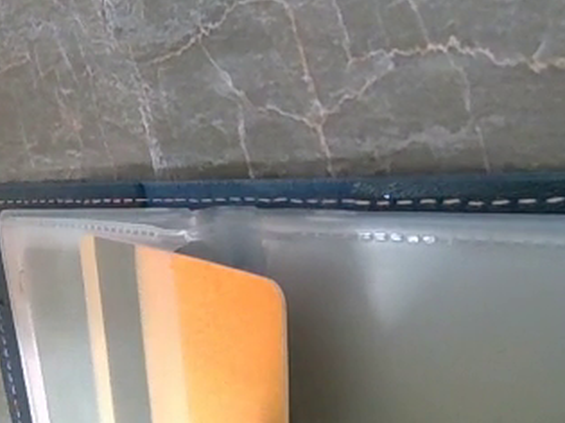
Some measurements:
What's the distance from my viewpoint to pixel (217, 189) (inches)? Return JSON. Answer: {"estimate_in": 4.4}
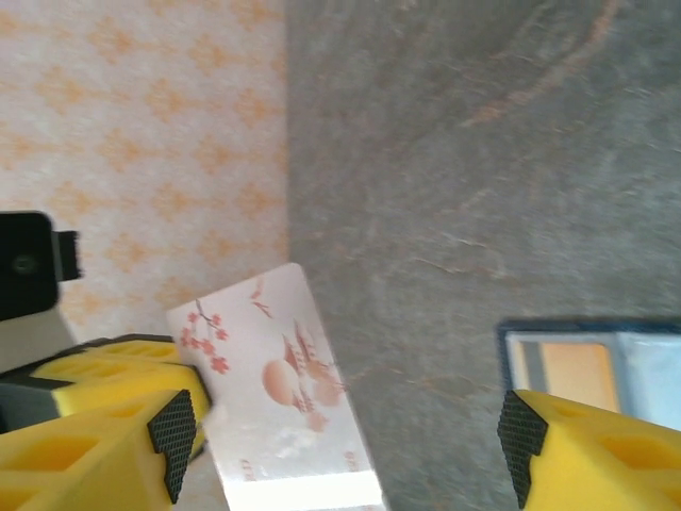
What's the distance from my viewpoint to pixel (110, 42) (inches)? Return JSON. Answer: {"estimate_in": 21.3}
